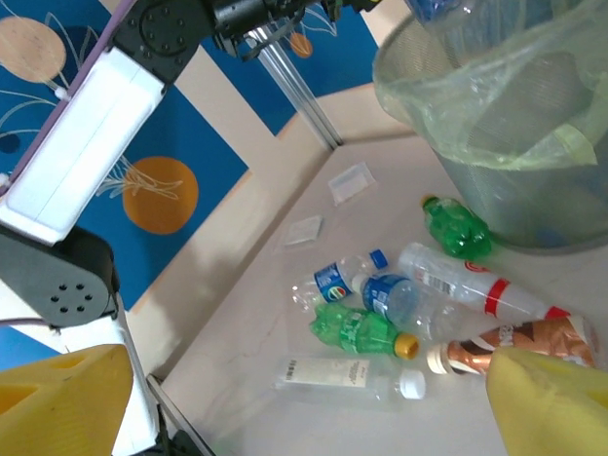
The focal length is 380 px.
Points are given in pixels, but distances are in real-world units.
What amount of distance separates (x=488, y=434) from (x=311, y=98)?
2.682 feet

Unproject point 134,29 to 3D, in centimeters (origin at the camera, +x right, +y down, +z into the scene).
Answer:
(-13.5, -15.9, 30.4)

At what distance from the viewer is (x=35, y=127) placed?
617 mm

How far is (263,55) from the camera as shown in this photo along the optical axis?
35.26 inches

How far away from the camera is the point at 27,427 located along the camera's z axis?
62 millimetres

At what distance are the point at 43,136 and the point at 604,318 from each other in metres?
0.557

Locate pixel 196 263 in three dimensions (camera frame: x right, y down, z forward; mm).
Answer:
(-240, 80, 855)

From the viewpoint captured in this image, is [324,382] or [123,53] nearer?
[123,53]

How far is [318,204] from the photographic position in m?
0.874

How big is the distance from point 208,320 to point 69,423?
2.703 ft

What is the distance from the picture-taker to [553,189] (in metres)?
0.383

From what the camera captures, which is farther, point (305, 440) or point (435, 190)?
point (435, 190)

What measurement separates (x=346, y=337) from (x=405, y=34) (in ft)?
1.289

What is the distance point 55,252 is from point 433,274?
41.4 cm

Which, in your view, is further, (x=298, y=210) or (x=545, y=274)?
(x=298, y=210)

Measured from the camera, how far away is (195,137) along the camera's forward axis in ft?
2.708

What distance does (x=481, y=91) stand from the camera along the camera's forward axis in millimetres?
301

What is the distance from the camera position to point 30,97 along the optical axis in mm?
610

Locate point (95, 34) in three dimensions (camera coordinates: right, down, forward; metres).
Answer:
(-0.361, -0.335, 0.656)

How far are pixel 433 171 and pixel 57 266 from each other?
1.984ft

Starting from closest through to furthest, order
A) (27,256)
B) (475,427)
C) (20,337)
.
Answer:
(27,256) → (475,427) → (20,337)

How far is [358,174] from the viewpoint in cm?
85.0

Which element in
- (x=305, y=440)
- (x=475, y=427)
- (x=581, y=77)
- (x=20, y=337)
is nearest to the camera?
(x=581, y=77)
